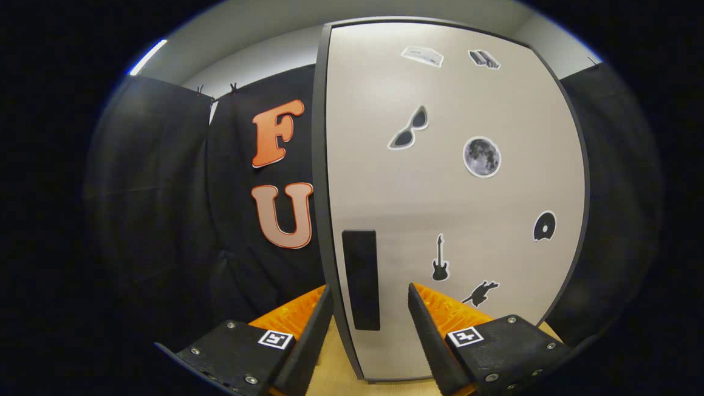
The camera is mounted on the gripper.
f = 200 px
point (224, 237) distance from viewpoint = 779 mm
Euclidean the shoe cabinet door at (457, 208)–point (224, 237) = 951 mm
depth order point (253, 223) vs the shoe cabinet door at (457, 208) - farther = point (253, 223)
real distance point (511, 187) to point (226, 184) = 974 mm
depth reading for point (341, 233) = 199 mm
farther object (point (226, 184) | point (431, 121)) = point (226, 184)
